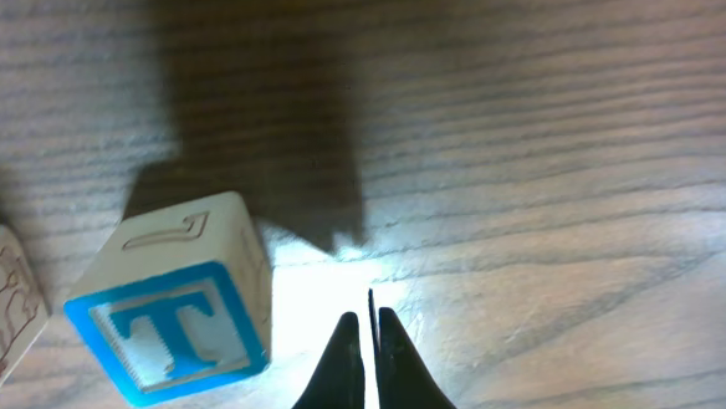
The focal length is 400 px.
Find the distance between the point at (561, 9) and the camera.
Estimated at 9.3 cm.
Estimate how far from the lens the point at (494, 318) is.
Estimated at 13.2 cm.
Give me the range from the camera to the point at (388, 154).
Somewhere near 10.1 cm.
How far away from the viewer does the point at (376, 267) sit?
Depth: 11.5 cm.
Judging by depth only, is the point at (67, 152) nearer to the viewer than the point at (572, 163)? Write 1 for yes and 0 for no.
1
